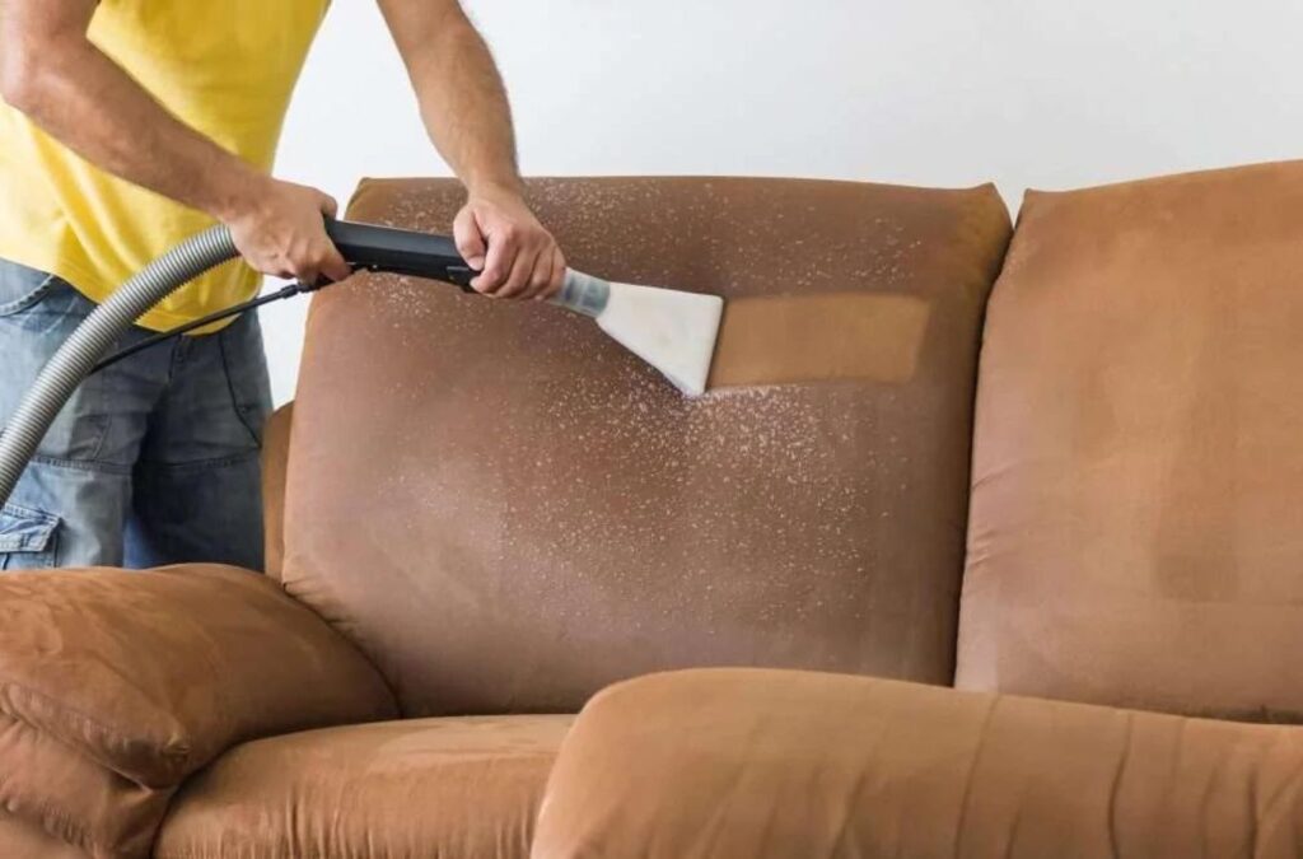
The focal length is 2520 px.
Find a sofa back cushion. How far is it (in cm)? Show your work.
Pixel: (644, 481)
Endpoints: (289, 533), (972, 372)
Size in pixels = √((972 − 289)² + (533 − 372)²) = 702 px
Physical size ≈ 68.0 cm
Distance = focal length × physical size ÷ size in pixels = 2520 × 68.0 ÷ 702 = 244.1 cm
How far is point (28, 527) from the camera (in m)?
2.444
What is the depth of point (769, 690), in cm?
185.8
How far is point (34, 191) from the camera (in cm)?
244.1
